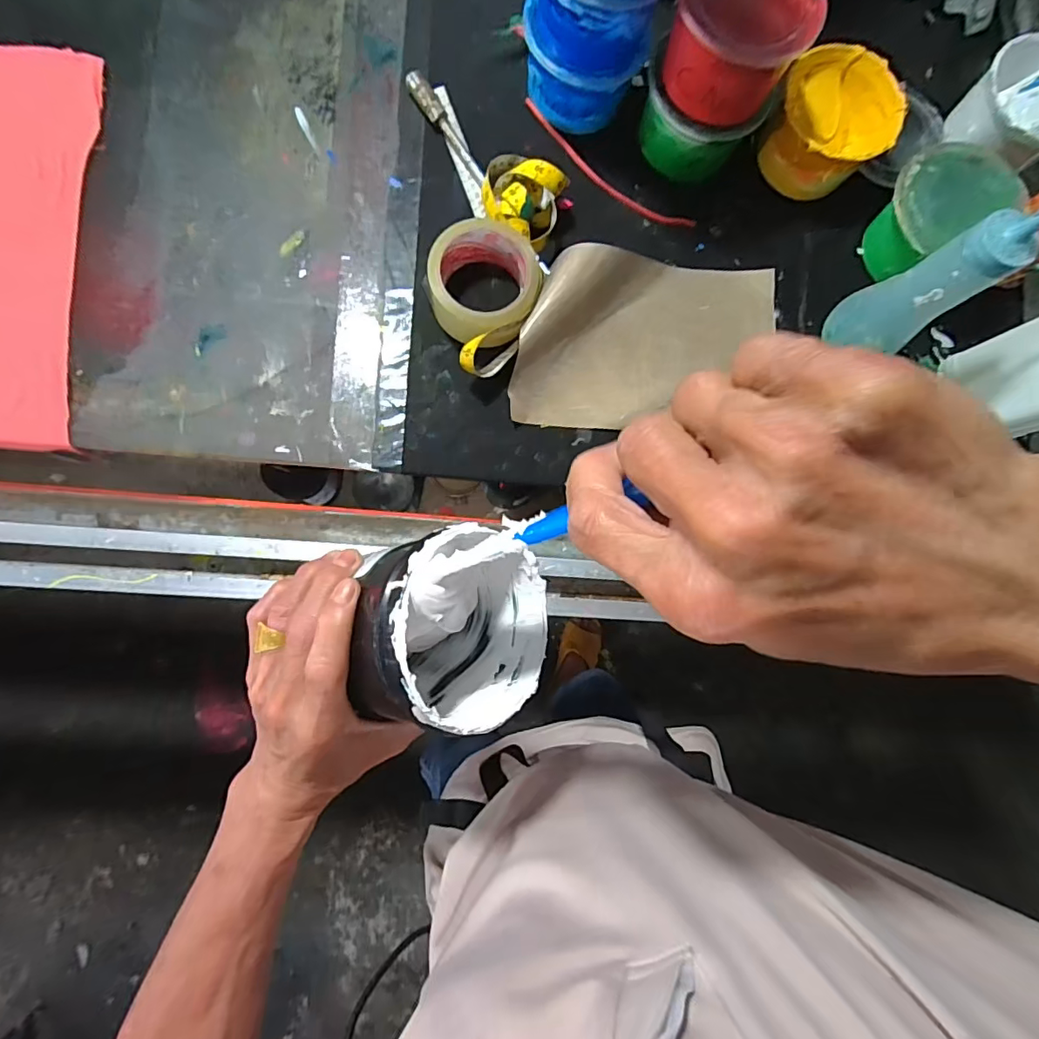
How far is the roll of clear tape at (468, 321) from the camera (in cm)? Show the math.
Edge pixels: (485, 218), (485, 346)
True span: about 11.8 cm
Span in the image = 346 - 218 = 128 px
Focal length: about 520 px
Depth = focal length * true span / span in the image = 520 * 11.8 / 128 = 47.9 cm
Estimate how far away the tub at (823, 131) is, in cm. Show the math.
Edge pixels: (860, 44), (801, 201)
True span: about 16.4 cm
Span in the image = sqrt((860 - 801)^2 + (201 - 44)^2) = 168 px
Depth = focal length * true span / span in the image = 520 * 16.4 / 168 = 50.8 cm
